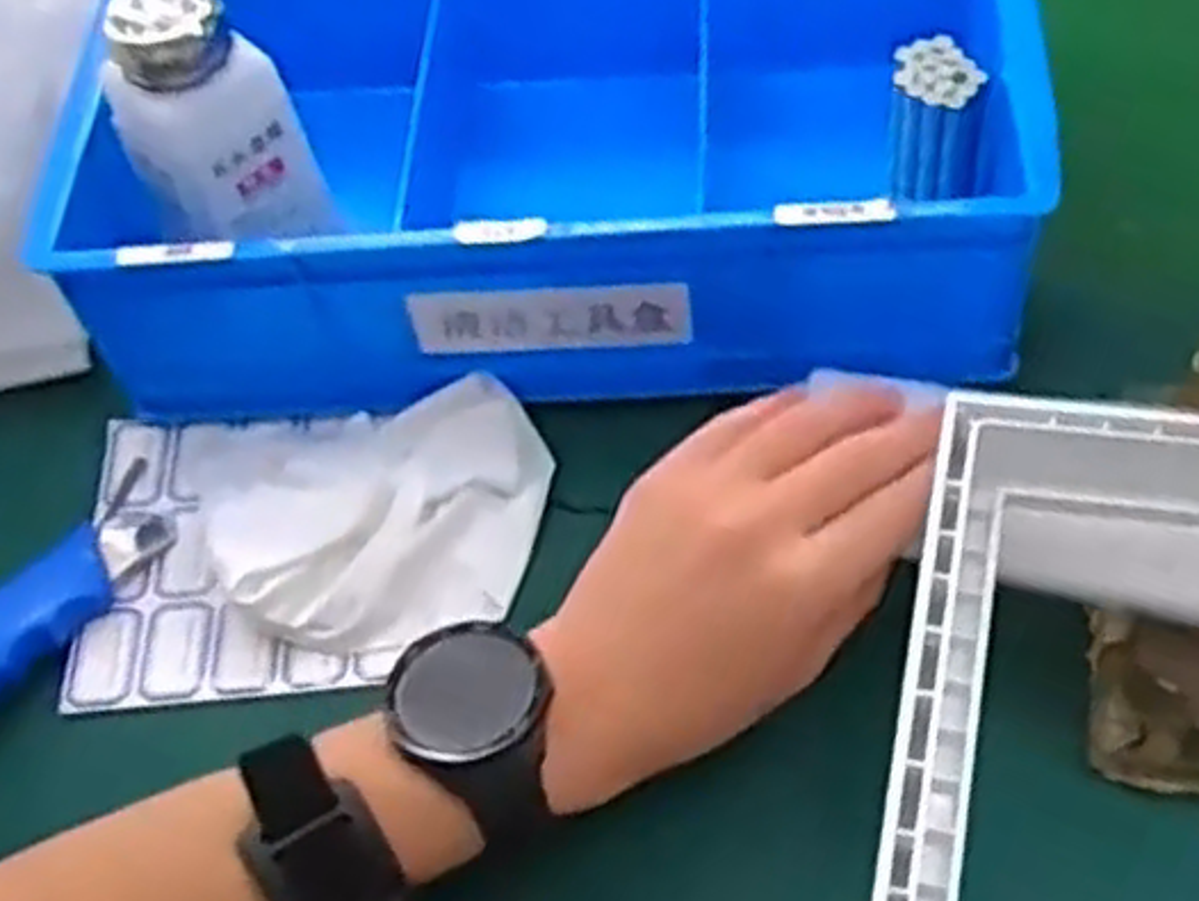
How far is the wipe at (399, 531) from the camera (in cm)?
51.9
